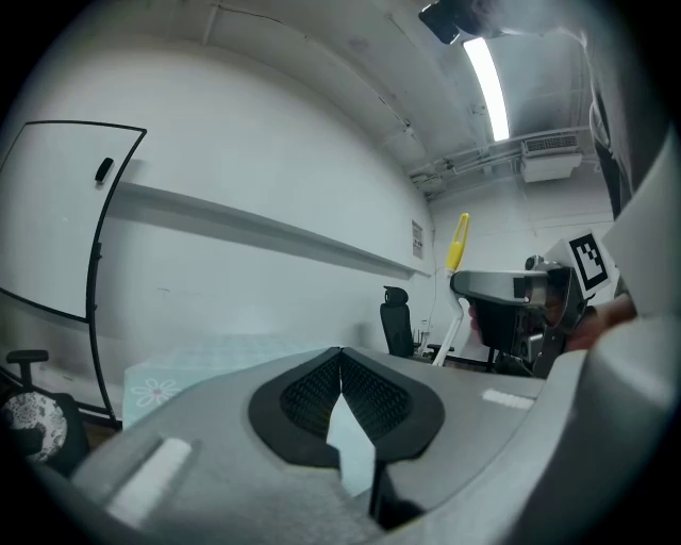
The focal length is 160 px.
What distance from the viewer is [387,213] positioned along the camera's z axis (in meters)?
2.043

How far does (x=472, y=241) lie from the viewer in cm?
257.9

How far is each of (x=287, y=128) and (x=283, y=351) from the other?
1.745 meters

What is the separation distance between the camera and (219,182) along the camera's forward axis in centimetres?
79.0

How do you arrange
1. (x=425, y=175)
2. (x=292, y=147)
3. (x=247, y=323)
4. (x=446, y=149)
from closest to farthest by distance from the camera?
(x=247, y=323) < (x=292, y=147) < (x=446, y=149) < (x=425, y=175)

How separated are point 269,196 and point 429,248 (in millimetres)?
3031

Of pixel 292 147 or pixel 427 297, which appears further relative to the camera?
pixel 427 297

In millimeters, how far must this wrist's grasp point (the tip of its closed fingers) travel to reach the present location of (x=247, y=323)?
1185

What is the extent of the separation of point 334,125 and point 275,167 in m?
1.109

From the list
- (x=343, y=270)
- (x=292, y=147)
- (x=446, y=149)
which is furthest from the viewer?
(x=446, y=149)

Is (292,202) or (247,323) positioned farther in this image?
(292,202)

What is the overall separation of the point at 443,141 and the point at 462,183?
123.0 centimetres

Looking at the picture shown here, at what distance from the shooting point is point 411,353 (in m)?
1.446

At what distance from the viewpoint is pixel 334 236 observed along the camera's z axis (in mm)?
1397

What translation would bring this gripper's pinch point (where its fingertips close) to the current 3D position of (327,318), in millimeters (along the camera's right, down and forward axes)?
(-157, 414, 1368)

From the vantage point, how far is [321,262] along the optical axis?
1.493 m

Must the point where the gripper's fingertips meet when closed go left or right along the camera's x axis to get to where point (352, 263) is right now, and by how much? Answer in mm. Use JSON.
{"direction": "right", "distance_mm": 101}

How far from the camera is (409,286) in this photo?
8.634 feet

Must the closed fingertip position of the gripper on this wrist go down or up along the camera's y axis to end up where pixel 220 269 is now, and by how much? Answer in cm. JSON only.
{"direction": "up", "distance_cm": 5.2}

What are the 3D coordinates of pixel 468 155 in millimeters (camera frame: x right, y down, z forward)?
(2270, -2056, 2084)

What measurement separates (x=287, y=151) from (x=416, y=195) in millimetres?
2678

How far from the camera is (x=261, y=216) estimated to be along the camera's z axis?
98.8 cm

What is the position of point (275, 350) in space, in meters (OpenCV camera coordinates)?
(-0.376, 0.451, 0.797)

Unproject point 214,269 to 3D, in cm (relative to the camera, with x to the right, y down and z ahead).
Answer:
(-85.7, 0.2, 90.5)

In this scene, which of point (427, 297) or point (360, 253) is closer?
point (360, 253)

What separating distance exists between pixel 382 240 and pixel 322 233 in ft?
2.849

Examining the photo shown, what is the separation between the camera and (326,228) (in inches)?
52.80
